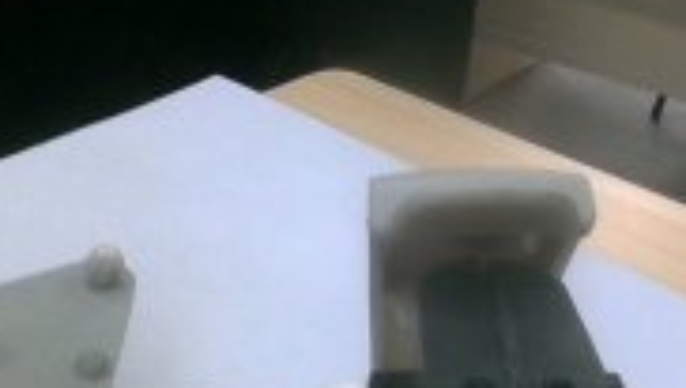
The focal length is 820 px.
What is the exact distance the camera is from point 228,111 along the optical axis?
20.28 inches

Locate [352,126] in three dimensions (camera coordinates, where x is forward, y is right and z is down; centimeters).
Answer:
(53.4, 0.7, -4.2)

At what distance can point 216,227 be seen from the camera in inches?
15.97

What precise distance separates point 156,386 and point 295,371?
5.3 cm

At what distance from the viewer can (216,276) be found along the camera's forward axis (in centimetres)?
37.2

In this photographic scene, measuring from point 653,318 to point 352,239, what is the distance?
0.469 ft

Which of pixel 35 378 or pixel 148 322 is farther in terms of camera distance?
pixel 148 322

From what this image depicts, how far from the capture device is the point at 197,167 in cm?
45.6

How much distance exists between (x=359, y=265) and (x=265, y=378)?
81 millimetres

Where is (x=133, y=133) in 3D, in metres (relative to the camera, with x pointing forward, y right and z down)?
(0.493, -0.120, -0.034)

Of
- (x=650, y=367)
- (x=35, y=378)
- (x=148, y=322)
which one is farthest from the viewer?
(x=148, y=322)

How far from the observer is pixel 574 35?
151.1 cm

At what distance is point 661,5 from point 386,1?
0.52m

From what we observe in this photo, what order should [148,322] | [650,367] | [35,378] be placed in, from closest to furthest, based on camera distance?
1. [35,378]
2. [650,367]
3. [148,322]

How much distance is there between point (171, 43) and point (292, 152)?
0.50m

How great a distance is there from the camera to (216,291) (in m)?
0.36

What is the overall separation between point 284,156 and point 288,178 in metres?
0.03

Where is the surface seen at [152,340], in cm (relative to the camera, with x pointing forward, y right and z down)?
(33.6, -7.7, 6.0)

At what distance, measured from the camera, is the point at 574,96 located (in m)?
2.10

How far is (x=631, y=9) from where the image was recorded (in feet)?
4.66

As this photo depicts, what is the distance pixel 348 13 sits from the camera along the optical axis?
3.700 ft

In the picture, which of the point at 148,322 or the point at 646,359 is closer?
the point at 646,359
